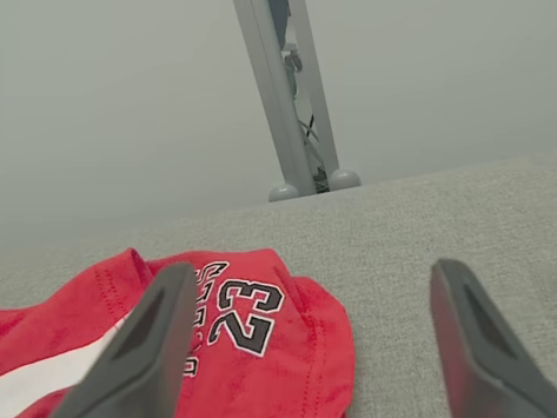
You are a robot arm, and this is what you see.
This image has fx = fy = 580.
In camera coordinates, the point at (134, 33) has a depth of 63.2 cm.
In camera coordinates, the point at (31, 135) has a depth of 68.7 cm.
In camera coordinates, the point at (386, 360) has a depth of 23.9 cm.
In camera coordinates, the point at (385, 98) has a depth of 65.6 cm.
